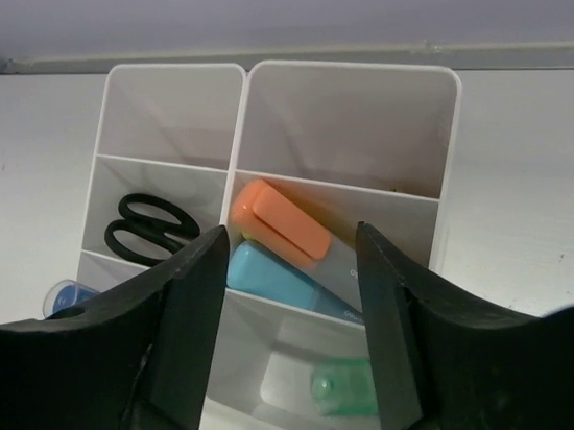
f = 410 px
### how far forward must the claw go to be level with the translucent orange pen cap
about 22 millimetres

### What lateral offset do the fingertips have to make up to be aligned with the translucent orange pen cap?
left by 13 millimetres

